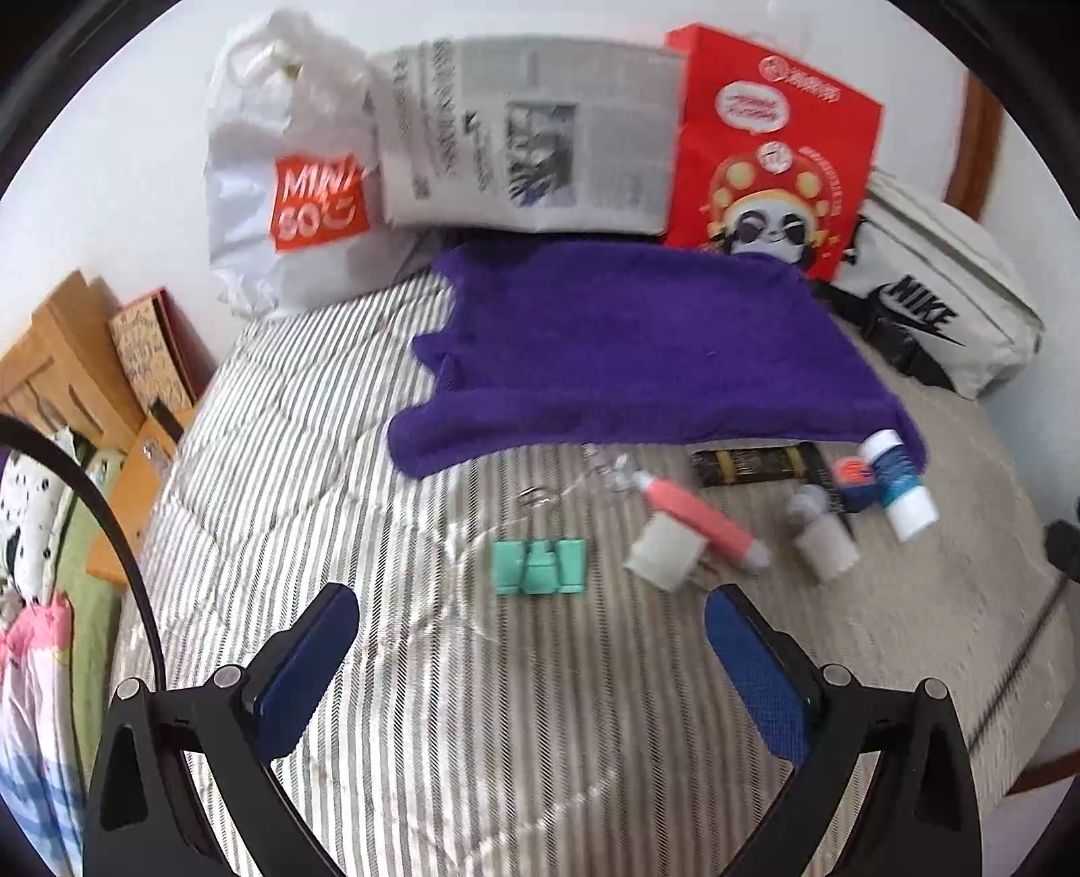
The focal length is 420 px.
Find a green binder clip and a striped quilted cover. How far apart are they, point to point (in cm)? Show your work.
Green binder clip: at (534, 567), depth ≈ 19.3 cm
Striped quilted cover: at (485, 732), depth ≈ 15.5 cm
Offset across the image ≈ 7.2 cm
Depth offset = 19.3 − 15.5 = 3.8 cm
Straight-line distance = √(offset across the image² + depth offset²) = √(7.2² + 3.8²) = 8.1 cm
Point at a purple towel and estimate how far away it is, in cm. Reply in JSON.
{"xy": [564, 342], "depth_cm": 29.8}
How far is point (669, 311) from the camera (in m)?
0.329
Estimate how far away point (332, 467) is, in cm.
24.2
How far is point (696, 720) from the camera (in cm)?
15.5
